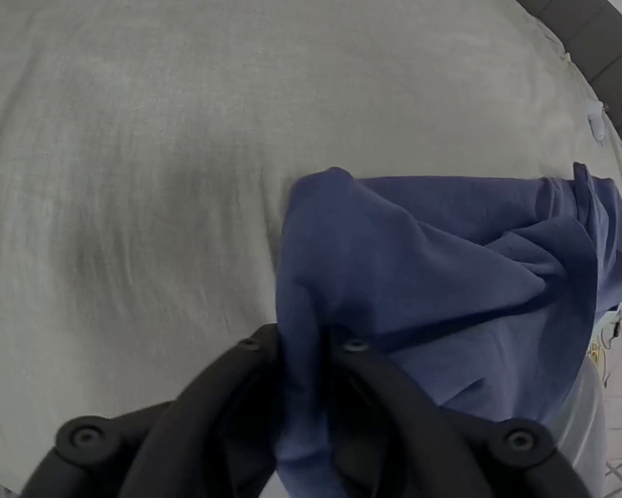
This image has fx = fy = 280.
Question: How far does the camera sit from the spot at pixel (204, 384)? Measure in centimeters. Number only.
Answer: 7.1

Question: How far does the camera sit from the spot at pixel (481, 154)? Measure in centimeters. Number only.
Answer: 19.4

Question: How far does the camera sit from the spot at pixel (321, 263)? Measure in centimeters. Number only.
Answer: 10.9

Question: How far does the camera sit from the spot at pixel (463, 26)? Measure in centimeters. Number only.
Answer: 26.9

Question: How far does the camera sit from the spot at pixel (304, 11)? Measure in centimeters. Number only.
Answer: 17.4

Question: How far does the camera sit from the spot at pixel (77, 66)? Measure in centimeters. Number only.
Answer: 10.7

